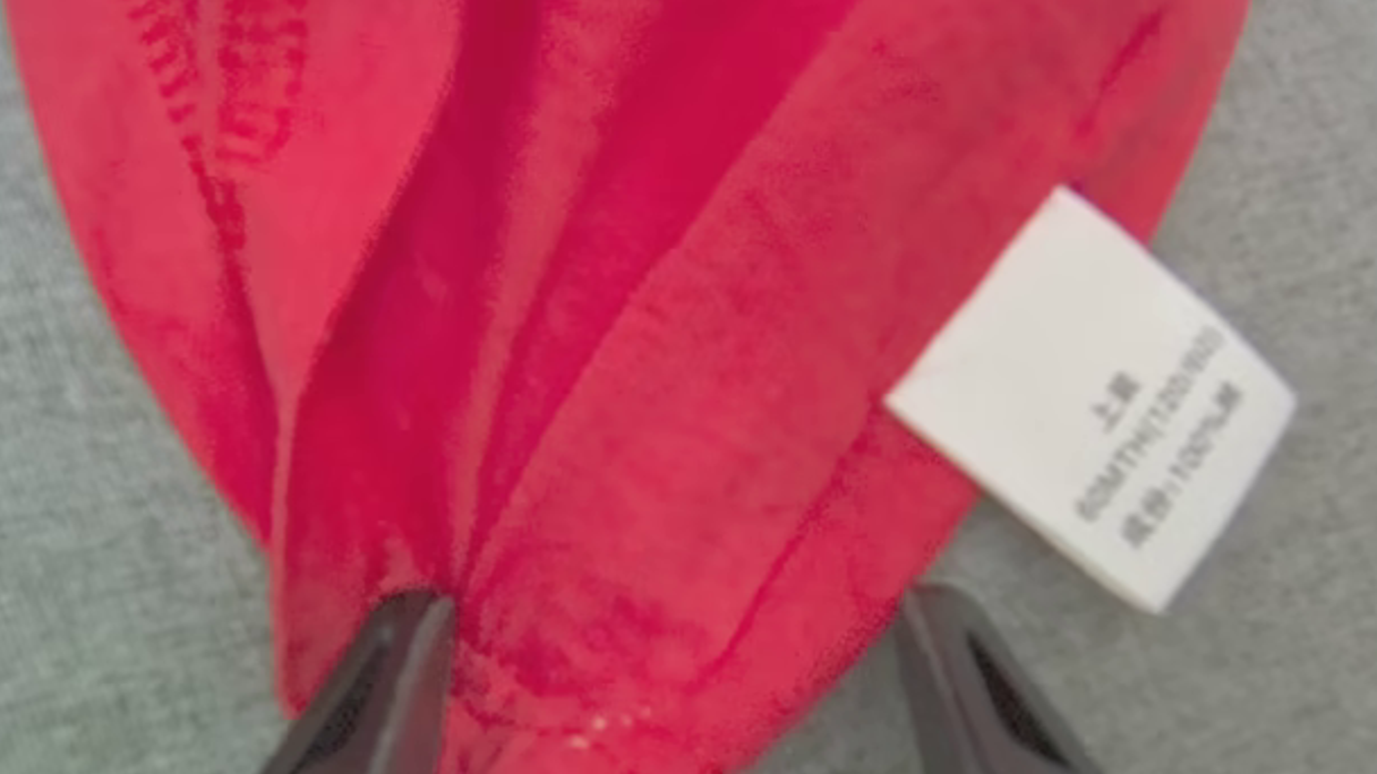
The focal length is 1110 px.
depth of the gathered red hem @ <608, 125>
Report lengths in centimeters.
10.9 cm
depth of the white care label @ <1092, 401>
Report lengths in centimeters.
11.2 cm
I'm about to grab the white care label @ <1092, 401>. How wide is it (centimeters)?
3.6 cm
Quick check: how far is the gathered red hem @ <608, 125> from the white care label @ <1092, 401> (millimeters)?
56 mm
